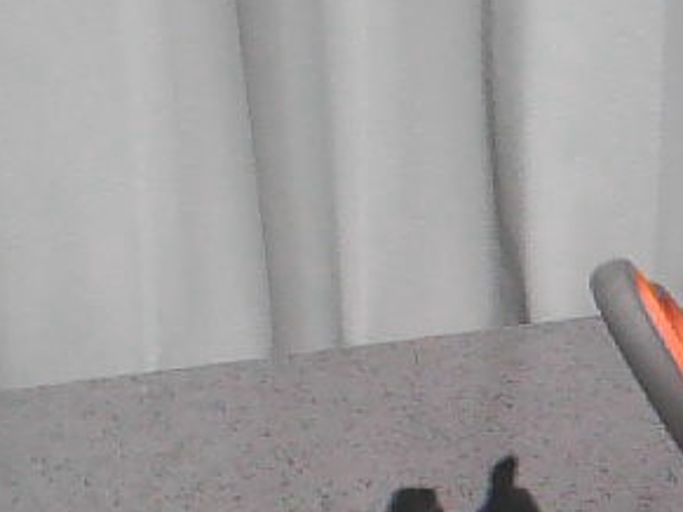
### Distance of the point at <541, 233> from the lens in m? Reply in plain English.
Its depth is about 0.670 m.

### I need the actual distance from the point at <541, 233> to the point at <663, 62>, not the on-screen one. Measure in m. Reply in plain English.
approx 0.120 m

### What's the z-distance of the point at <663, 62> from the camera in m? Reply in plain English.
0.631 m.

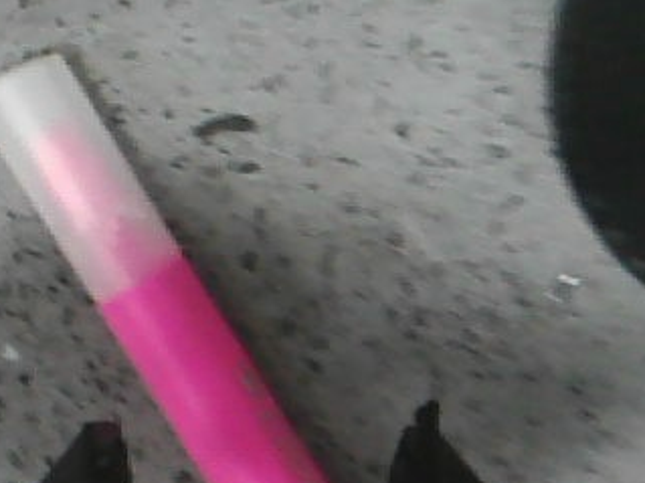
### Distance of the point at <235, 136> from the lens in m? Reply in plain English.
Its depth is about 0.156 m.

### I need the actual distance from the point at <11, 217> to the point at <94, 132>, not the on-screen one. Measure in m. Reply in plain English.
approx 0.020 m

### What's the z-distance of the point at <136, 33> from the camera in m? Reply in plain English.
0.152 m.

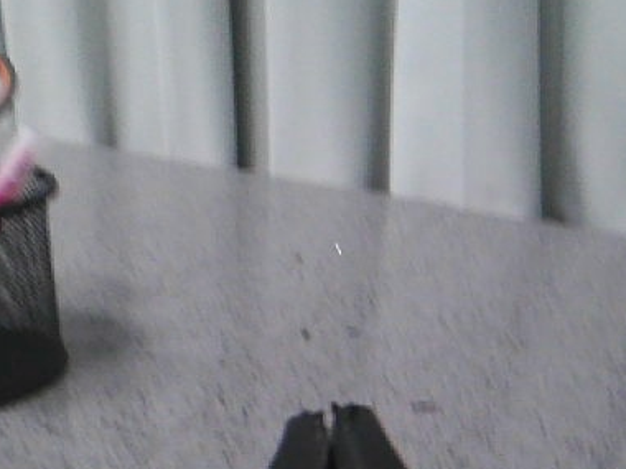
### Distance of the point at <364, 446> from the lens in m? Reply in plain English.
Its depth is about 0.098 m.

### I need the actual distance from the point at <201, 147> to the point at <364, 446>, not the on-screen one. Measure in m. Reply in plain English.
approx 0.687 m

### What's the z-distance of the point at <588, 51> from the camera in m? Reply in plain English.
0.623 m.

